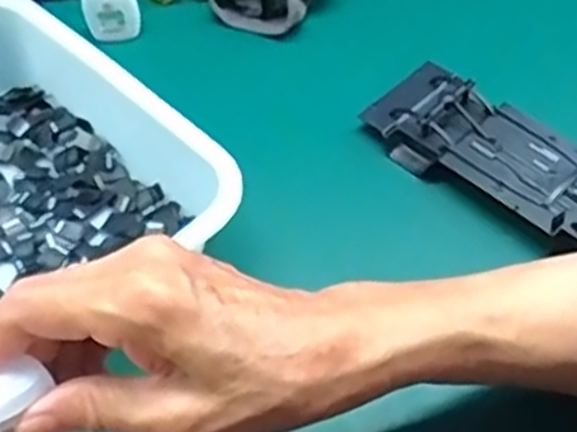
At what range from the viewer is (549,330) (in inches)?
13.61

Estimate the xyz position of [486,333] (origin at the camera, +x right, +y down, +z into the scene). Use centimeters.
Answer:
(8.1, 4.8, 33.6)

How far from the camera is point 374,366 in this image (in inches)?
12.54

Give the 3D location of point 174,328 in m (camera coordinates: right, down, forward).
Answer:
(-0.039, 0.040, 0.296)

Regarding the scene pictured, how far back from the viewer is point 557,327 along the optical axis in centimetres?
34.6

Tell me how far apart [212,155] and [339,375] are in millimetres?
188

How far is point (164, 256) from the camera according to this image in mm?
313

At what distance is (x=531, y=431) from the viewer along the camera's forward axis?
16.33 inches

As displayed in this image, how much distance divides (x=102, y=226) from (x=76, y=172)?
0.136 ft

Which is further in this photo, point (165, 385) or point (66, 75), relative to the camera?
point (66, 75)

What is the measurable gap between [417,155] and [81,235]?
211mm

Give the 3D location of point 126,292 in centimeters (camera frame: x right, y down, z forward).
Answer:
(-5.6, 2.7, 29.6)

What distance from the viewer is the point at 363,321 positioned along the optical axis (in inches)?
13.02

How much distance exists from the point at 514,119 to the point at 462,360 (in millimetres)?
235

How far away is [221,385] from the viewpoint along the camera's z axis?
11.92 inches

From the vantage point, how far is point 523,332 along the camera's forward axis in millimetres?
343

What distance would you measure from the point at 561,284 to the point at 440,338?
6.6 centimetres

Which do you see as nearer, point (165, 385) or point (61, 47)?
point (165, 385)

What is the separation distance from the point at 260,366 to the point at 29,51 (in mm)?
335

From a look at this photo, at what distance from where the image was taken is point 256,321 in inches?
12.24
